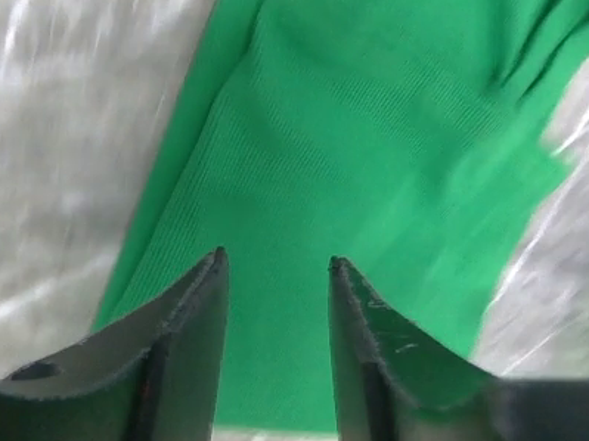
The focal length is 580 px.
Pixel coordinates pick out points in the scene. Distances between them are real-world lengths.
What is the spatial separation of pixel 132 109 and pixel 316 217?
0.084 m

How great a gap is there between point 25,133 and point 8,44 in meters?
0.028

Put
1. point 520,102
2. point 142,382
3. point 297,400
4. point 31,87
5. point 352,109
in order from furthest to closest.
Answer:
point 520,102 > point 297,400 > point 352,109 > point 31,87 > point 142,382

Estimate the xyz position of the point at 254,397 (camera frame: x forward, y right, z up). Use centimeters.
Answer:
(25.2, -1.7, -7.6)

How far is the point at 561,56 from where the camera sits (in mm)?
288

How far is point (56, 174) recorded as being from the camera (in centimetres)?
19.3

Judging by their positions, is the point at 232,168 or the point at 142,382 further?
the point at 232,168

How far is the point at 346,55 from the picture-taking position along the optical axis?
22.3cm

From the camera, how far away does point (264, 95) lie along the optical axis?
0.210 metres

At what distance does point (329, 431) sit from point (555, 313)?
203mm

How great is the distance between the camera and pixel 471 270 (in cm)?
30.7

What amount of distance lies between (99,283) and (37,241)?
29 mm

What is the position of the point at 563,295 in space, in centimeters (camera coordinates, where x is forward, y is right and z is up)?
(39.7, 18.5, -5.2)

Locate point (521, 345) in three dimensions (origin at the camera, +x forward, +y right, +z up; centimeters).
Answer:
(38.9, 15.3, -8.4)

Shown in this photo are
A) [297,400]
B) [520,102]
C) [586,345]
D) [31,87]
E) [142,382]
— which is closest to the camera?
[142,382]

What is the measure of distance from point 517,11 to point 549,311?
0.724 feet

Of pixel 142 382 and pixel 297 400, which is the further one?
pixel 297 400

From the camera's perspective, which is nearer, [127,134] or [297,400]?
[127,134]

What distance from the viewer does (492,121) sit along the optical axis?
278mm

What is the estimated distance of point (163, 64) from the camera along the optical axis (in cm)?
19.8

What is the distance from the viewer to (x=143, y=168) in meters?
0.208

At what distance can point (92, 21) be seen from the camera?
7.13 inches

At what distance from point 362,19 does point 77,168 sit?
12.0 centimetres
